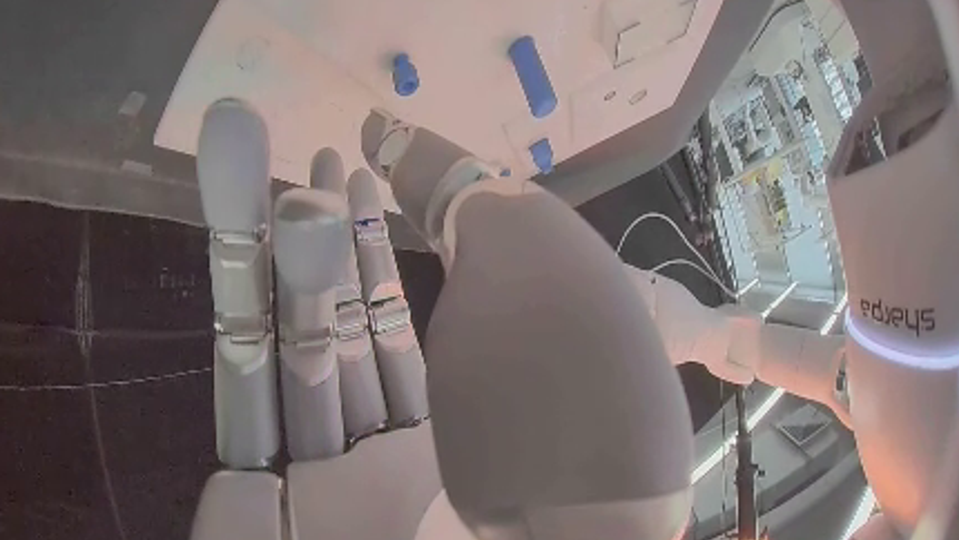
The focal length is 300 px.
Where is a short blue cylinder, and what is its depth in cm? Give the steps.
Pixel: (536, 85)
Endpoints: (517, 38), (548, 115)
Size in pixels = sqrt((548 - 517)^2 + (115 - 38)^2) = 83 px
Actual size: about 4.3 cm
Depth = focal length * actual size / size in pixels = 300 * 4.3 / 83 = 15.5 cm
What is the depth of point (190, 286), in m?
0.605
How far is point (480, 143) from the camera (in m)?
0.281
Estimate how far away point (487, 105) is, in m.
0.226
